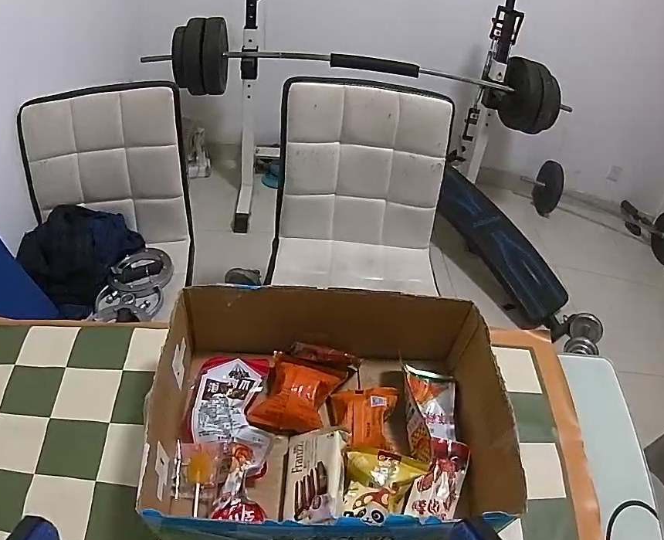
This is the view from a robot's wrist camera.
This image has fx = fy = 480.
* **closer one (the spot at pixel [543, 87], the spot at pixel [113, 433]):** spot at pixel [113, 433]
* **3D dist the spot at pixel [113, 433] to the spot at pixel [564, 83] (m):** 2.45
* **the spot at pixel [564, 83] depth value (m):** 2.07
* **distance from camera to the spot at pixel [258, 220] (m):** 1.96
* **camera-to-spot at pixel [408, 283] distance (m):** 1.15
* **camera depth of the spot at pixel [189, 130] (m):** 2.03
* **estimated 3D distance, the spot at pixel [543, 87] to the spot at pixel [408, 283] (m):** 1.13
